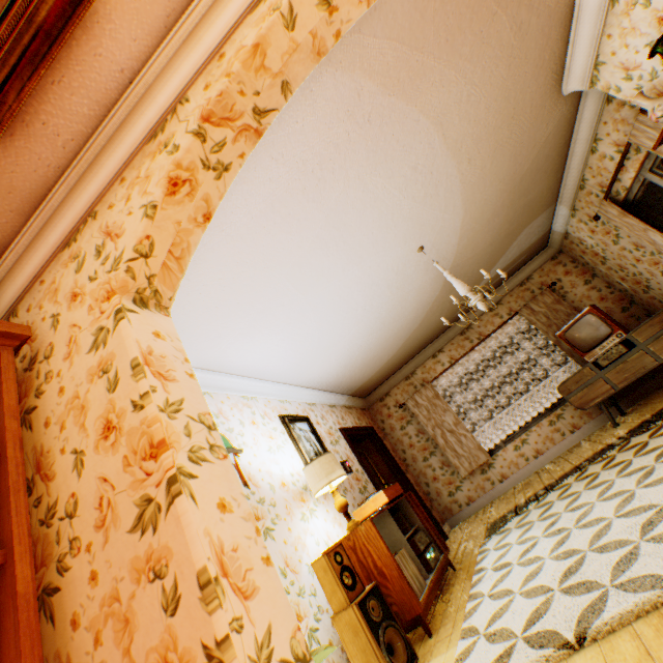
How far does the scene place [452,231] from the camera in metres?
4.55

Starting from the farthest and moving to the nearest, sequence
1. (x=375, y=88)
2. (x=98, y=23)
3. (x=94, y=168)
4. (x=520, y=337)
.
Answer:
(x=520, y=337), (x=375, y=88), (x=94, y=168), (x=98, y=23)

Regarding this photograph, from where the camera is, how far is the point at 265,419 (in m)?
4.31

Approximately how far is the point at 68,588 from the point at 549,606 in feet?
8.08

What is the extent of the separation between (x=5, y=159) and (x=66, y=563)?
1.90 m

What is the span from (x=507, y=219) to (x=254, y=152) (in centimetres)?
437

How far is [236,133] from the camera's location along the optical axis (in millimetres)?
1676

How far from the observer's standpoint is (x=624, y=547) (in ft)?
6.57

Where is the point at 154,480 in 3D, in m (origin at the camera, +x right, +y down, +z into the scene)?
(-0.61, 0.51, 1.14)

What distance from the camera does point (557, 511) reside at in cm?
340

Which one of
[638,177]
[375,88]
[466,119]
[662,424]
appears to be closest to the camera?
[375,88]

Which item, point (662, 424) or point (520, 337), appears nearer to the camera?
point (662, 424)

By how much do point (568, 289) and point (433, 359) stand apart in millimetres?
3056

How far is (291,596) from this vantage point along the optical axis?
274cm

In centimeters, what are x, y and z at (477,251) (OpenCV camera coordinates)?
(239, -132, 543)

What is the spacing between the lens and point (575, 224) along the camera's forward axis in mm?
5918

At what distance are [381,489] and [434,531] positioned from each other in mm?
962

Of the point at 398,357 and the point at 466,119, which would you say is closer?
the point at 466,119

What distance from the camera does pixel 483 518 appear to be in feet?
18.4

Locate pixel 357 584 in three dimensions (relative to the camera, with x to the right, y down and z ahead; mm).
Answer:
(222, 2127, 2783)

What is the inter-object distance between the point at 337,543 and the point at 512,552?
5.53 feet

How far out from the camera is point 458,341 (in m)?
7.55

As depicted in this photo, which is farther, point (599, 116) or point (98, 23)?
point (599, 116)
